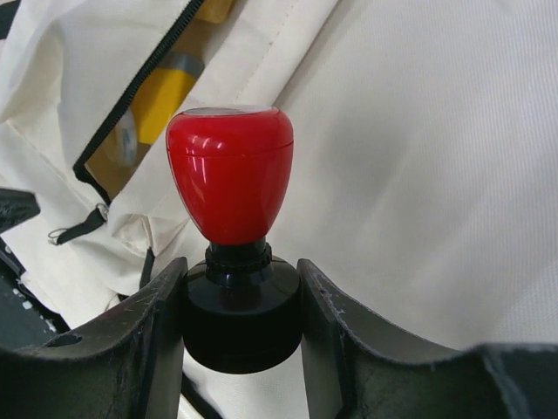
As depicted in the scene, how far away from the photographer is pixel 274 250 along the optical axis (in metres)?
0.202

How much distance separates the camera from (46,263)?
259mm

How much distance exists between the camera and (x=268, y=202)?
0.356 ft

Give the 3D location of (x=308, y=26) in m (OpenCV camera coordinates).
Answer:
(0.014, -0.089, 0.184)

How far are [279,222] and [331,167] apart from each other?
0.130ft

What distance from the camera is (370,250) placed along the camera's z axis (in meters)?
0.191

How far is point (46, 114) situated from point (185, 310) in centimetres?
20.1

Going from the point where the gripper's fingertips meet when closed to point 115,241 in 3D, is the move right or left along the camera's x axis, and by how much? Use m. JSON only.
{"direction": "left", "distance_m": 0.087}

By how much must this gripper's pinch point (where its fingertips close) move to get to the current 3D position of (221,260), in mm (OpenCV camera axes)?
(-4, -6, -33)

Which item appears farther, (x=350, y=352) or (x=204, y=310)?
(x=204, y=310)

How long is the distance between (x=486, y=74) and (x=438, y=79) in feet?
0.065

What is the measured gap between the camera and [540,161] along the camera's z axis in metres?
0.170

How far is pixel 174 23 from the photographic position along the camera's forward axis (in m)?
0.174

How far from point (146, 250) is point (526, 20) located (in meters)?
0.221

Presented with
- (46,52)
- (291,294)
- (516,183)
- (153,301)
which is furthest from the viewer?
(46,52)

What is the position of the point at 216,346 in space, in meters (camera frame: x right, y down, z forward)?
(-0.019, 0.041, 0.111)

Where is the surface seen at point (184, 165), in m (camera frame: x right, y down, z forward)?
(-0.026, -0.012, 0.101)

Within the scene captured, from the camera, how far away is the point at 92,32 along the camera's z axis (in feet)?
0.563

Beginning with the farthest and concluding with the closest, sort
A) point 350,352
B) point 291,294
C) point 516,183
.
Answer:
point 516,183 → point 291,294 → point 350,352

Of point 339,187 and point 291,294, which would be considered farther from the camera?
point 339,187

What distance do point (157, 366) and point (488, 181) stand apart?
0.161 metres

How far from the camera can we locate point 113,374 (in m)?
0.060

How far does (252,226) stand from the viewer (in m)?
0.109

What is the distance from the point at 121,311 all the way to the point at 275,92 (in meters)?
0.139

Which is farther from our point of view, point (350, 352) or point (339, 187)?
point (339, 187)

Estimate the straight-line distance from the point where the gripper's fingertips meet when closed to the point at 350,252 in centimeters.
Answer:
6.6

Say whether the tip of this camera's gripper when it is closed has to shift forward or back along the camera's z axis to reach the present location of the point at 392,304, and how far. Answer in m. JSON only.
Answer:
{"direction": "forward", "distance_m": 0.035}
